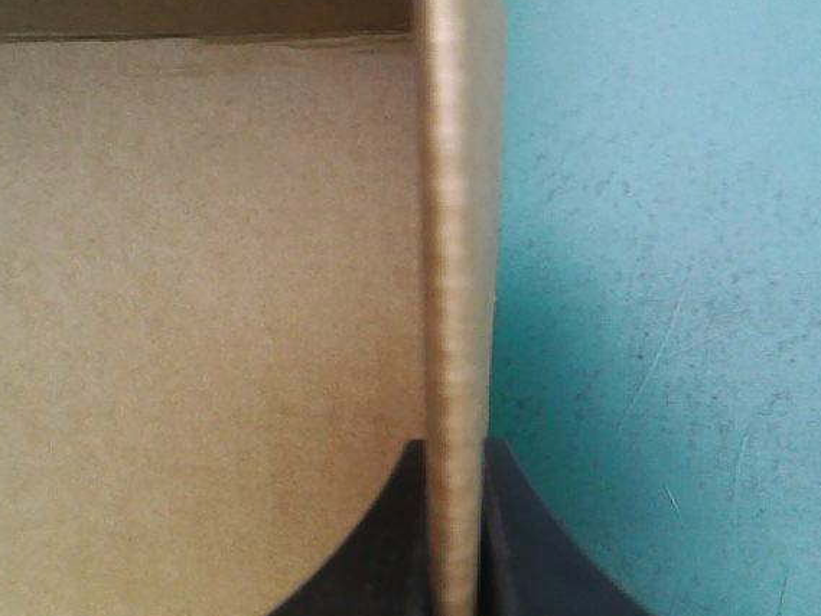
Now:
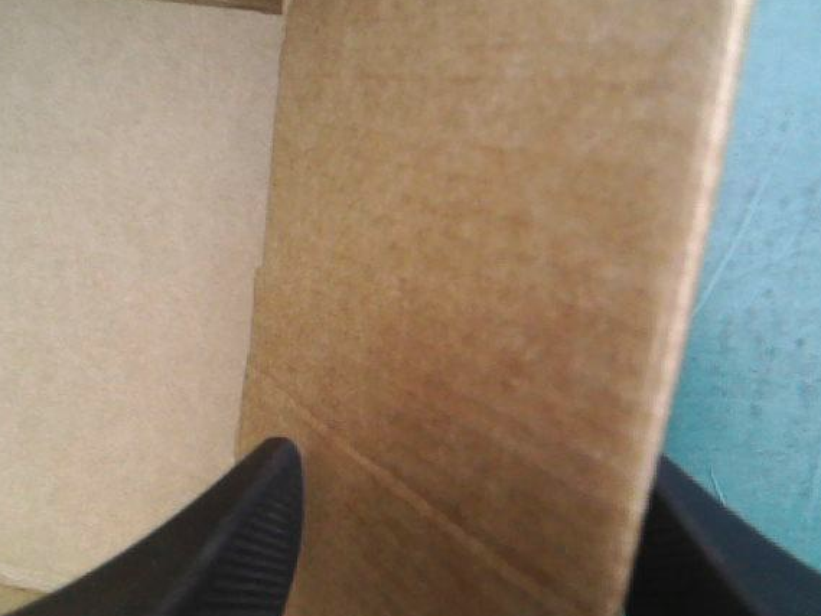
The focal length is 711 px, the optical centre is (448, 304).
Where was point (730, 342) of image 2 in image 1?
[671, 398]
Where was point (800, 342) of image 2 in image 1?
[714, 397]
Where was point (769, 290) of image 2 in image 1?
[692, 364]
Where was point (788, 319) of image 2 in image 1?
[705, 382]
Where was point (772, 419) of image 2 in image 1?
[702, 448]
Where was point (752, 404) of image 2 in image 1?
[688, 439]
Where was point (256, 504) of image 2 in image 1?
on the gripper
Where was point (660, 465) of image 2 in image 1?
on the gripper
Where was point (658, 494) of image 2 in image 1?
on the gripper
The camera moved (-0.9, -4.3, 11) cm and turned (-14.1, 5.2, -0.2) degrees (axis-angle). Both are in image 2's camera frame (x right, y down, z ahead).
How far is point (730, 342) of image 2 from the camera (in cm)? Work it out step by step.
In image 1: (671, 398)
Lens distortion: small
Corrected for the turn = (671, 398) rotated by (14.1, -5.2, 0.2) degrees = (601, 223)
Parallax in x = 601 - 730 = -129 px
Pixels from centre = 601 - 448 = 153 px
Depth = (focal length * move right - pixels from centre * move ahead) / parallax = (711 * (-0.9) - 153 * 11) / (-129) = (-639.9 - 1683) / (-129) = -2322.9 / (-129) = 18.0 cm
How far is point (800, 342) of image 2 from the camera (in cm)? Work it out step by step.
In image 1: (714, 397)
Lens distortion: small
Corrected for the turn = (714, 397) rotated by (14.1, -5.2, 0.2) degrees = (642, 222)
Parallax in x = 642 - 800 = -158 px
Pixels from centre = 642 - 448 = 194 px
Depth = (focal length * move right - pixels from centre * move ahead) / parallax = (711 * (-0.9) - 194 * 11) / (-158) = (-639.9 - 2134) / (-158) = -2773.9 / (-158) = 17.6 cm
